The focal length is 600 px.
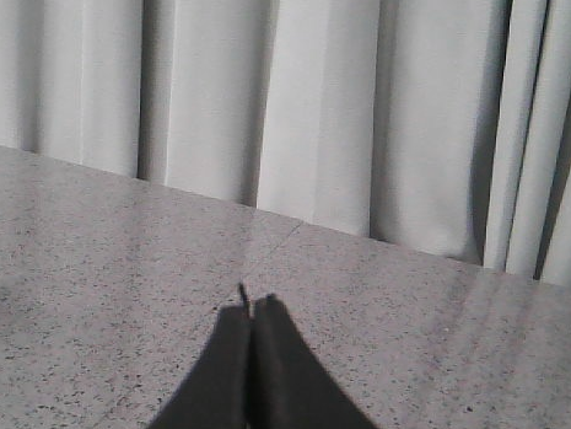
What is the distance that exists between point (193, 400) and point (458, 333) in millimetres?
413

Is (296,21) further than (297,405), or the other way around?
(296,21)

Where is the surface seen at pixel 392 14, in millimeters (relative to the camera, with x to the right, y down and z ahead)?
(106, -199, 598)

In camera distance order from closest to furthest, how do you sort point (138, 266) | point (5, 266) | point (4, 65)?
point (5, 266), point (138, 266), point (4, 65)

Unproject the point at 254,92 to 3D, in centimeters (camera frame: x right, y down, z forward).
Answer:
(-3.4, -13.5, 66.1)

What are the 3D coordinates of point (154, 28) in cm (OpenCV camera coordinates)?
(-15.1, -21.4, 67.8)

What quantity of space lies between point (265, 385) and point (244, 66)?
592 mm

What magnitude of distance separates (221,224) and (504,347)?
0.28m

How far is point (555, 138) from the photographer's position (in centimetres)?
56.6

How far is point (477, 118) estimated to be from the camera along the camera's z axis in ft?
1.95

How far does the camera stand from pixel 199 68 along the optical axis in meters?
0.65

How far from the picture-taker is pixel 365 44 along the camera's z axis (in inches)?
22.96

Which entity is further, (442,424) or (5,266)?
(5,266)

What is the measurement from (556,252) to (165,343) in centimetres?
40.2

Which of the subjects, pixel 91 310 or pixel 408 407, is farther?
pixel 91 310

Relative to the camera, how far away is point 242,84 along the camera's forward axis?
2.138ft

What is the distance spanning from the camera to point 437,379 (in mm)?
401

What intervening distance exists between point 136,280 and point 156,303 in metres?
0.04

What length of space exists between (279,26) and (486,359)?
0.38 metres

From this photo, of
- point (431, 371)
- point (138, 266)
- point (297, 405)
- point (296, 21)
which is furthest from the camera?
point (296, 21)

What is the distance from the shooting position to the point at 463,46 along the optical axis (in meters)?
0.58

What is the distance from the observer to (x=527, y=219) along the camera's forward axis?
588mm

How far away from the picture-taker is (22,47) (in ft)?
2.37
